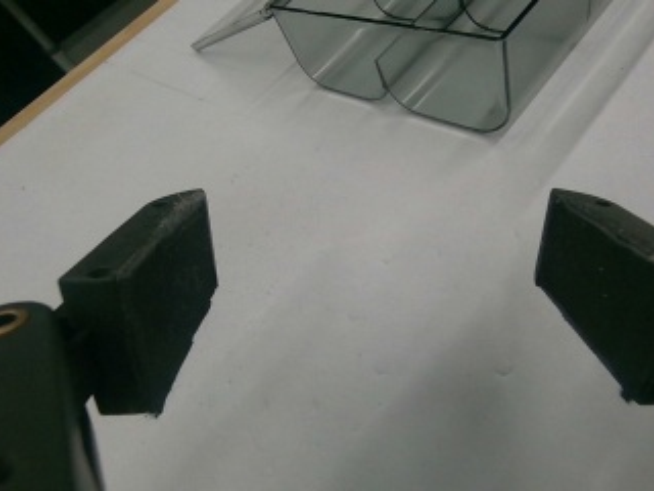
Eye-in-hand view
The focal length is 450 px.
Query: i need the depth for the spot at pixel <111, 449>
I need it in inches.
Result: 6.3 in
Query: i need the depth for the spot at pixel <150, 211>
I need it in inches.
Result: 3.8 in
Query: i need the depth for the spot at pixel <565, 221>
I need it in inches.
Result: 3.4 in
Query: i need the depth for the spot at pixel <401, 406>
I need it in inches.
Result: 5.1 in
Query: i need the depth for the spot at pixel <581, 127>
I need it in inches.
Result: 6.3 in
